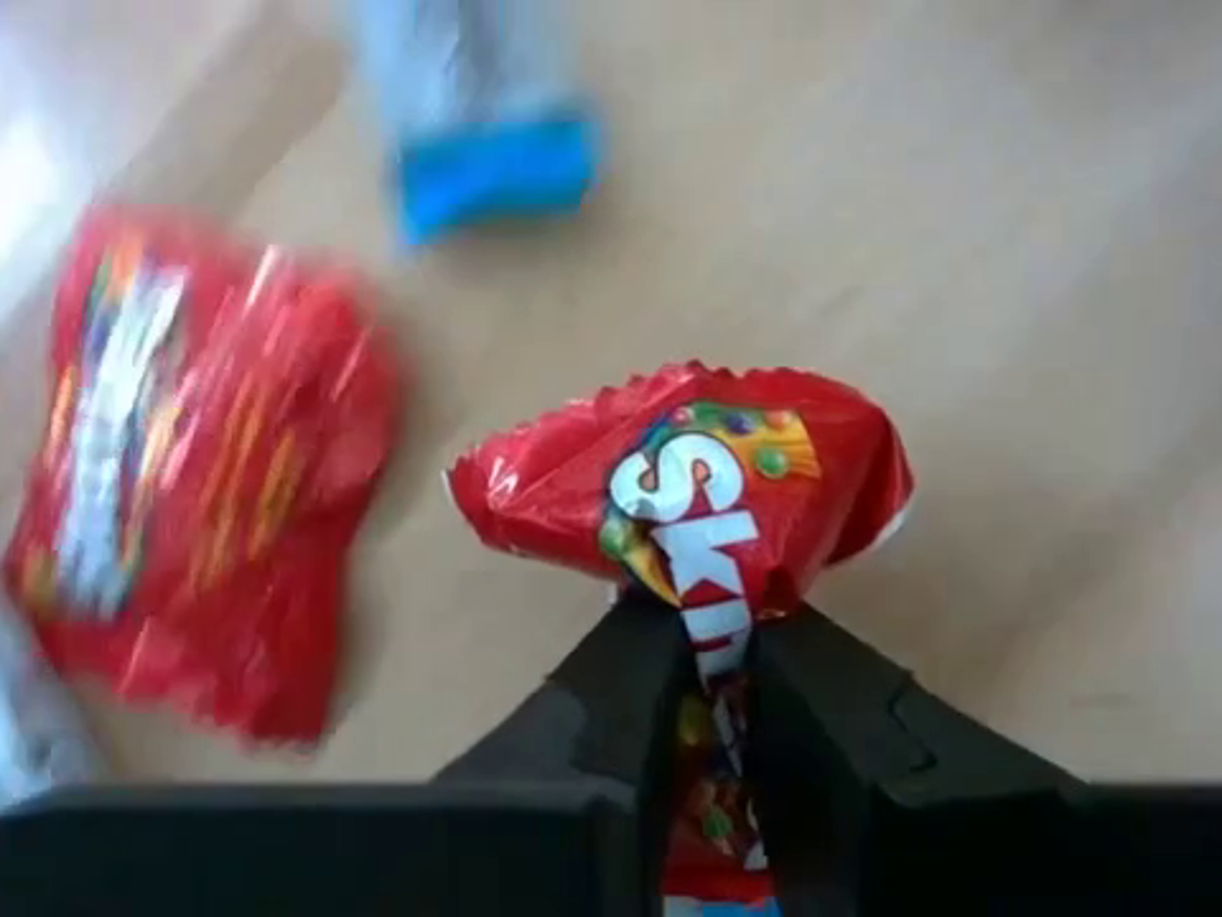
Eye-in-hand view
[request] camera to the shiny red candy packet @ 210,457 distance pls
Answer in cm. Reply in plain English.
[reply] Seen from the camera, the shiny red candy packet @ 210,457 lies at a depth of 13.5 centimetres.
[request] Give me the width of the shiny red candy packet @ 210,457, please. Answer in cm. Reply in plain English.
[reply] The real width of the shiny red candy packet @ 210,457 is roughly 5.9 centimetres.
